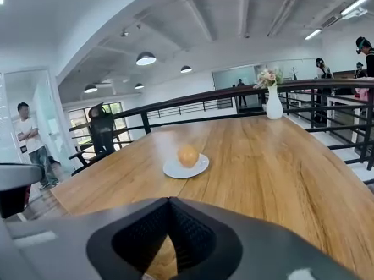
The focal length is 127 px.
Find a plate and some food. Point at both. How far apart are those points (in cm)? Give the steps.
Plate: at (174, 171), depth ≈ 39.8 cm
Food: at (188, 156), depth ≈ 37.8 cm
Difference in the image plane ≈ 6.8 cm
Depth difference = 39.8 − 37.8 = 2.0 cm
Straight-line distance = √(difference in the image plane² + depth difference²) = √(6.8² + 2.0²) = 7.1 cm
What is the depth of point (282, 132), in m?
0.465
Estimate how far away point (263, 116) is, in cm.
76.3
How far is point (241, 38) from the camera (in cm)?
423.3
